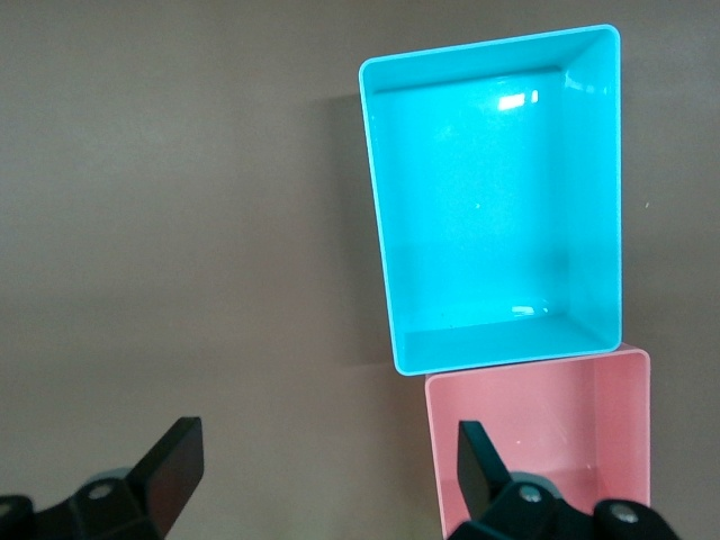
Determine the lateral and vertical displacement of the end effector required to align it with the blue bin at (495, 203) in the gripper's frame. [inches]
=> right by 6.9 inches / up by 3.9 inches
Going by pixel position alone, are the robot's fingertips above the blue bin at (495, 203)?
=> no
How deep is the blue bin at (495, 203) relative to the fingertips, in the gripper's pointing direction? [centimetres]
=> approx. 37.7 centimetres
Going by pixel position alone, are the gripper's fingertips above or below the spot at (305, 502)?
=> above
